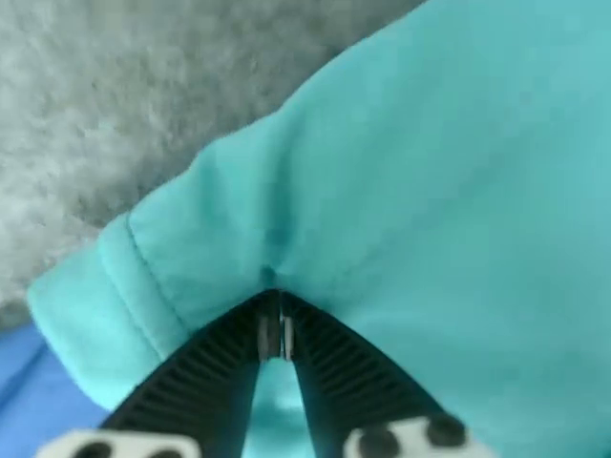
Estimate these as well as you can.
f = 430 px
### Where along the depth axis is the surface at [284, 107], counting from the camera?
around 10.1 cm

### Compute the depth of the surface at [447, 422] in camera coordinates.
around 7.8 cm

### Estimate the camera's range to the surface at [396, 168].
around 10.4 cm

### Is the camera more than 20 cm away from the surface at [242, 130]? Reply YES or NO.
NO

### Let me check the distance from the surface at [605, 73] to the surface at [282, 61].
around 7.3 cm

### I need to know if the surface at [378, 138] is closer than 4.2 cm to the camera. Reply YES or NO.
NO

